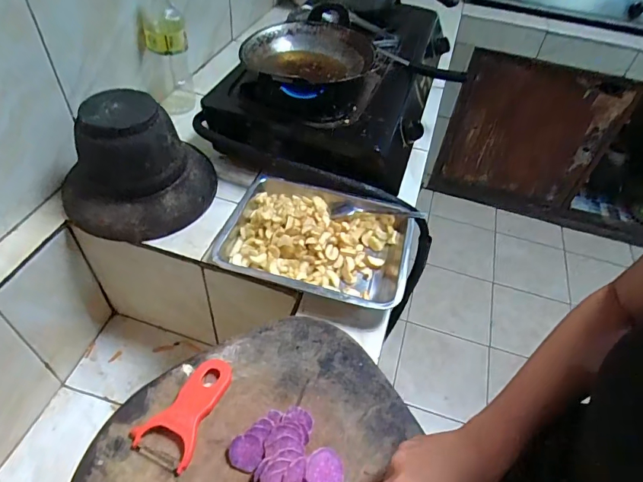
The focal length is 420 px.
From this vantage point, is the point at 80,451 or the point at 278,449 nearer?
the point at 278,449

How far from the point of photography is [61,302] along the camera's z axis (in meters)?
0.716

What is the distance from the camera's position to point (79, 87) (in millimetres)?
693

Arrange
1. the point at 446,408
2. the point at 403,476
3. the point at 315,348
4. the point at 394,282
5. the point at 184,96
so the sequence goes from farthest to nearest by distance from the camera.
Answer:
1. the point at 446,408
2. the point at 184,96
3. the point at 394,282
4. the point at 315,348
5. the point at 403,476

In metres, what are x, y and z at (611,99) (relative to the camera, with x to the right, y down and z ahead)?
(1.092, -0.532, 1.597)

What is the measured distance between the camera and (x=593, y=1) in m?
1.410

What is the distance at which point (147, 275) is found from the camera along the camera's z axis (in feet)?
2.376

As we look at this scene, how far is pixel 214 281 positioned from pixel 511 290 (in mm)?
1342

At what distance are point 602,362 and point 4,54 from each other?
788 millimetres

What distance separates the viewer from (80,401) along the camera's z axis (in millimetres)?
770

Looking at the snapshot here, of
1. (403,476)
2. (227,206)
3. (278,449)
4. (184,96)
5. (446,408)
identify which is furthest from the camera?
(446,408)

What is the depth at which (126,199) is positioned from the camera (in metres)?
0.630

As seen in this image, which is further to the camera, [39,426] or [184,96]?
[184,96]

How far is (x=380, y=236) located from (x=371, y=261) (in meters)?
0.051

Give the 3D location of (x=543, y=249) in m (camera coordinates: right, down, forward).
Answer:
(0.924, 0.036, 1.763)

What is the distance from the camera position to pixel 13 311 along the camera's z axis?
63.6cm

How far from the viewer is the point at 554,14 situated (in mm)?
1432

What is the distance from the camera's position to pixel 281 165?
74.1 cm

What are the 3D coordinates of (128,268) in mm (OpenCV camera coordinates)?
(-330, 47, 725)

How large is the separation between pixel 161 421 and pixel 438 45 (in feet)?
3.361

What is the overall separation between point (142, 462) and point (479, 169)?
1.774 meters

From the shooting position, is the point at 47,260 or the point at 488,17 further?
the point at 488,17

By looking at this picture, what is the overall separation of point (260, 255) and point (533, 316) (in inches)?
51.38
